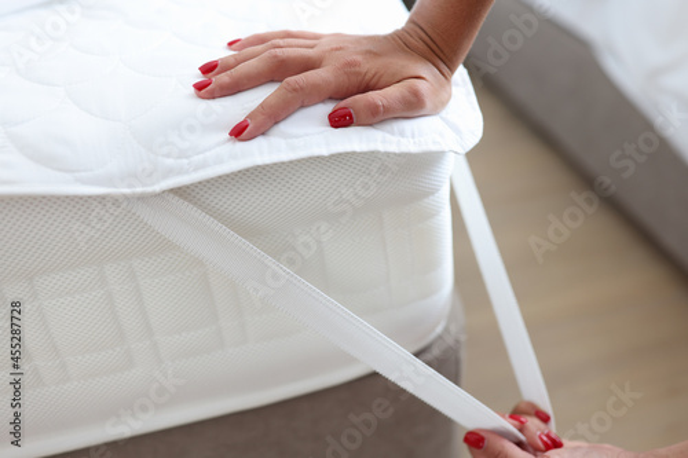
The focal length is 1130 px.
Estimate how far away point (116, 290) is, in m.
0.75
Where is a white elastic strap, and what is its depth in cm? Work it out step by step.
Position in the image: (313, 310)
Edge pixels: (136, 200), (522, 439)
Size in pixels = sqrt((522 - 136)^2 + (439 - 200)^2) = 454 px
Actual size: about 29.0 cm
Distance = focal length * actual size / size in pixels = 1130 * 29.0 / 454 = 72.2 cm
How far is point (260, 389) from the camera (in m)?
0.82
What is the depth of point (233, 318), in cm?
78.6
